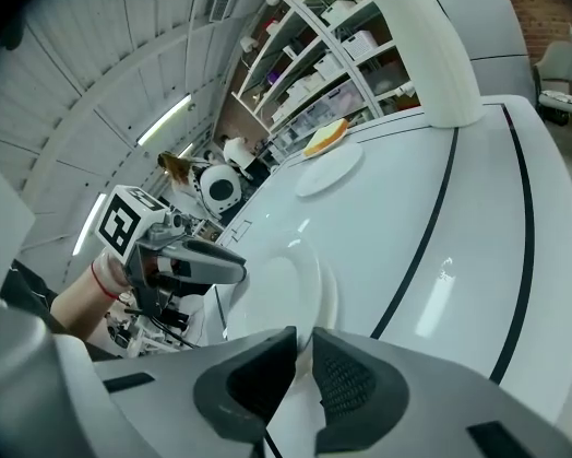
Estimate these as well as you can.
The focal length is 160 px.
### Depth to pixel column 410, row 232, please. In feet, please. Tell me briefly.
Pixel column 410, row 232 appears at a camera distance of 0.4ft.

### Tell me the depth offset from pixel column 309, row 100 to pixel column 245, row 171. In feet, please. Answer in a sentence.
The depth gap between pixel column 309, row 100 and the farther pixel column 245, row 171 is 5.8ft.

### Which object, pixel column 202, row 250 or pixel column 283, row 210, has more distance to the camera? Answer in a sentence.
Comparing pixel column 202, row 250 with pixel column 283, row 210, the object at greater depth is pixel column 283, row 210.

